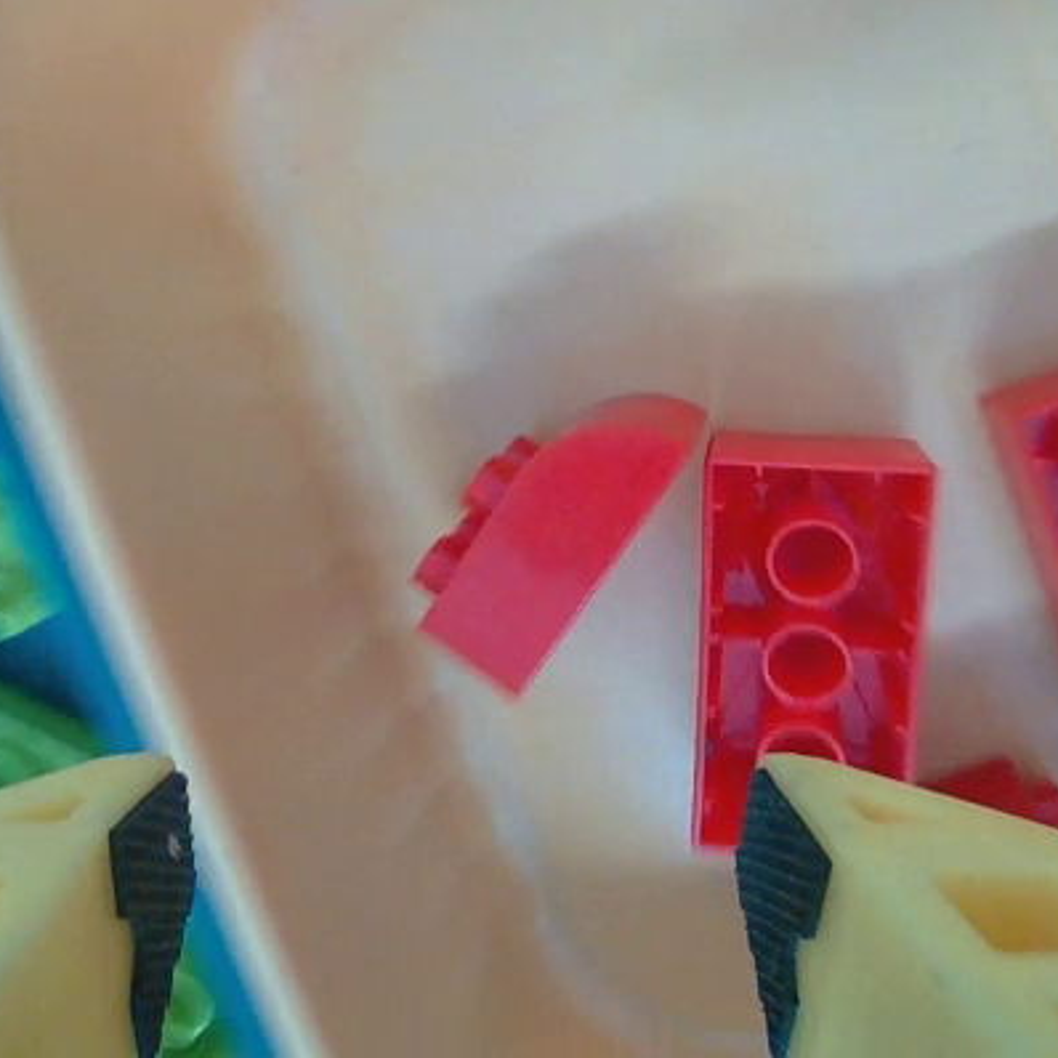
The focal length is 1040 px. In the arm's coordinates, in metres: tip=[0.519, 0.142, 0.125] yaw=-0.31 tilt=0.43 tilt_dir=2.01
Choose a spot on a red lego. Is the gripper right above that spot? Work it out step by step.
Red lego: at (817, 525)
Where the gripper would land: (590, 597)
Gap right in the picture ≈ 0.031 m
Gap up in the picture ≈ 0.011 m
Picture right, in the arm's axes = (cos(yaw), sin(yaw)) = (cos(-0.31), sin(-0.31)) = (0.952, -0.305)
Picture up, in the arm's axes = (-sin(yaw), cos(yaw)) = (0.305, 0.952)
Move = gap right × picture right + gap up × picture up = 0.031 × (0.952, -0.305) + 0.011 × (0.305, 0.952) = (0.033, 0.001) m
Target = tip + move = (0.519, 0.142) + (0.033, 0.001) = (0.552, 0.143) m
Distance to move = √(0.033² + 0.001²) = 0.033 m
Lined up (within 0.02 m)? 0.033 ≥ 0.02, so no
